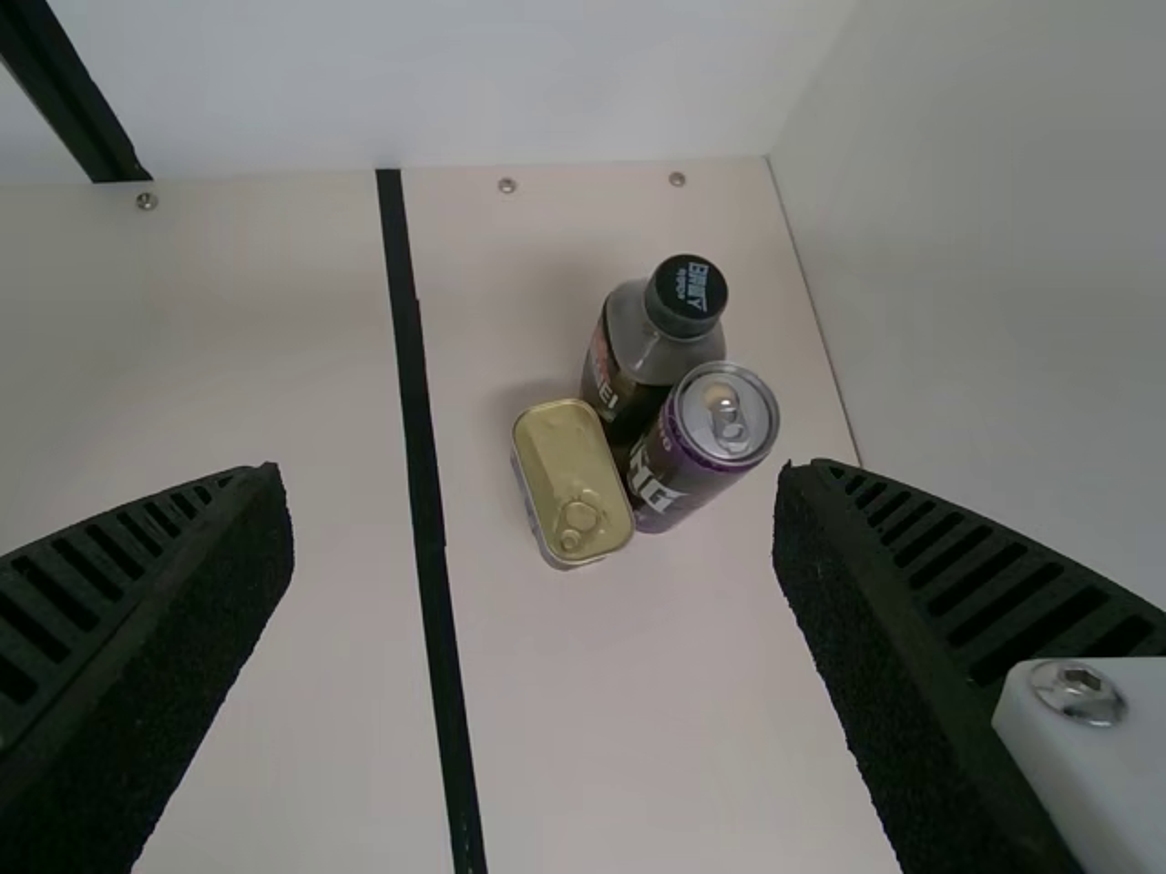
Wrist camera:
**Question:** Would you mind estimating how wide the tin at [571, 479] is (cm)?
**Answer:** 5.8 centimetres.

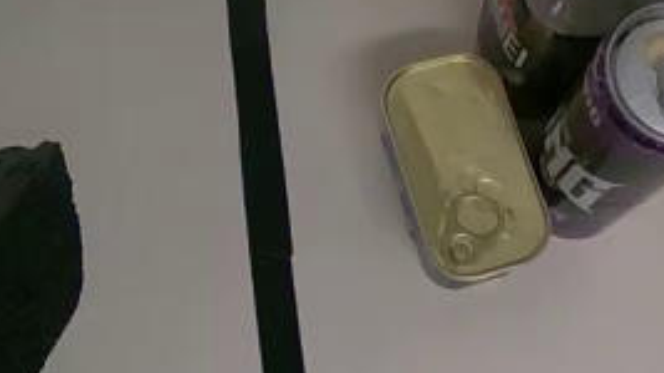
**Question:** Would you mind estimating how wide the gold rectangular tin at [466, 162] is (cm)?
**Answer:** 5.7 centimetres.

